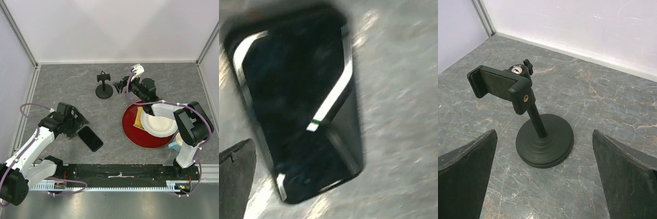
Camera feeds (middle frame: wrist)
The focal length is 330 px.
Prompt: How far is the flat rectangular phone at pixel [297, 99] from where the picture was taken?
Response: 21.6 centimetres

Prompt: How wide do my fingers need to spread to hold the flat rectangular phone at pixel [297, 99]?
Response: 7.5 centimetres

